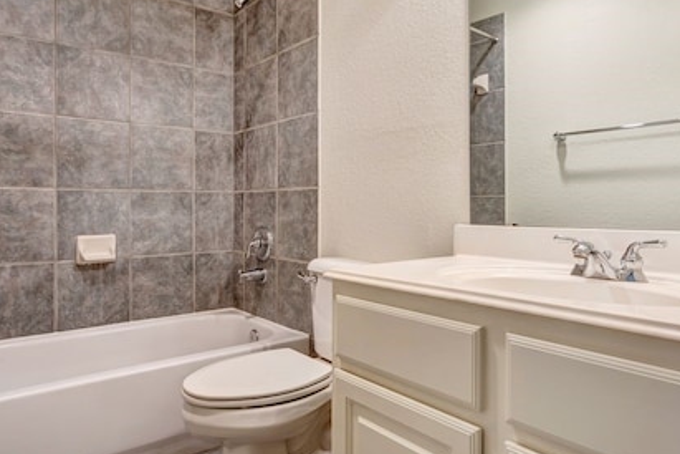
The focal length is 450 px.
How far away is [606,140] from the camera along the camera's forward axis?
1.18m

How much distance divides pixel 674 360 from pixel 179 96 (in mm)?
2198

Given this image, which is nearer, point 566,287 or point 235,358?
point 566,287

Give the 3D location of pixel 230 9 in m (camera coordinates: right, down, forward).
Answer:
(-0.61, -1.20, 2.38)

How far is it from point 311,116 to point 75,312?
4.53ft

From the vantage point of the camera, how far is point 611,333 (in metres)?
0.67

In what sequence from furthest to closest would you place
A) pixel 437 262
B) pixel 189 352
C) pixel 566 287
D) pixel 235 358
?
1. pixel 189 352
2. pixel 235 358
3. pixel 437 262
4. pixel 566 287

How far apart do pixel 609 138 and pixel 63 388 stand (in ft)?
5.72

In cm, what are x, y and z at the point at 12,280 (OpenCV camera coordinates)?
(-139, 23, 180)

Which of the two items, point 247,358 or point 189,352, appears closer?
point 247,358

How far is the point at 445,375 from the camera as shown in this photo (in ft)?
2.86

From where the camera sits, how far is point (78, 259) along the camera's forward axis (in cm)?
195

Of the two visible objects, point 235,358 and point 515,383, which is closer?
point 515,383

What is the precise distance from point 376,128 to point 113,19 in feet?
4.56

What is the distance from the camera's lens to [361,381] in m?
1.05

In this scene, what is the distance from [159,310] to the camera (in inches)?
86.9

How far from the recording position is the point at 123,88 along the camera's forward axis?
2.04m

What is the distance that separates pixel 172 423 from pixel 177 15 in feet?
6.21

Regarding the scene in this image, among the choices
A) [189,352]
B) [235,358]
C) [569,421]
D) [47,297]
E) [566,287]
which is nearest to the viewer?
[569,421]

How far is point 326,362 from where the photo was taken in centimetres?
176

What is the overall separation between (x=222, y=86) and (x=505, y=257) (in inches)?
68.9

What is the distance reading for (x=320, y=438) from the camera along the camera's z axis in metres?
1.69

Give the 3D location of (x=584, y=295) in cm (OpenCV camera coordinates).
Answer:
(53, 15, 103)
